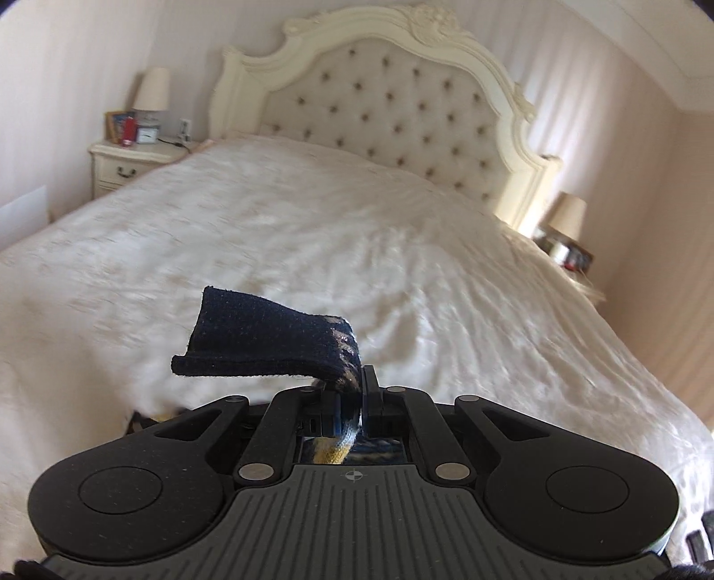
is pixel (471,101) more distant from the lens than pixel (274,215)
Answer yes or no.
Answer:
yes
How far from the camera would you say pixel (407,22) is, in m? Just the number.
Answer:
1.07
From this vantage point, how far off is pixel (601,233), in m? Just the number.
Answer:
1.58
